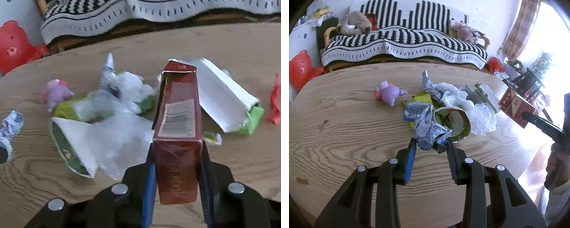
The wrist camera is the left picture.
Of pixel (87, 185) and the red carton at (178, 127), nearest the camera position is the red carton at (178, 127).
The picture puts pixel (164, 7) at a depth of 82.2 centimetres.
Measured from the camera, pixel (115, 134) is 22.7 centimetres away.
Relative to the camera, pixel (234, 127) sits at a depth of 22.1 centimetres.
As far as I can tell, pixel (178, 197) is 10.9 centimetres from the camera.
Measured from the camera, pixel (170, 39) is 44.6 centimetres away.
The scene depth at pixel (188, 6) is 79.4 centimetres.
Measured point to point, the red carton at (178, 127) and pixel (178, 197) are 4.0 centimetres apart.
